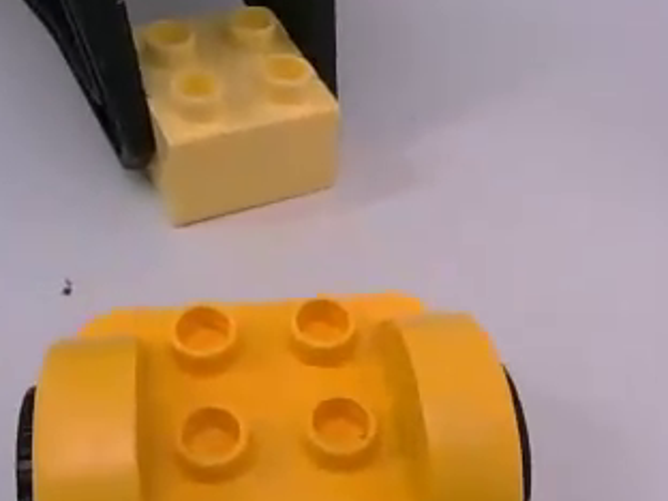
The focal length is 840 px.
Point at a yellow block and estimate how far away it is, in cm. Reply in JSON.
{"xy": [243, 112], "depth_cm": 14.6}
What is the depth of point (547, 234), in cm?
15.9
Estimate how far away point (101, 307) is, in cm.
14.2
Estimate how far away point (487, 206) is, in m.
0.163
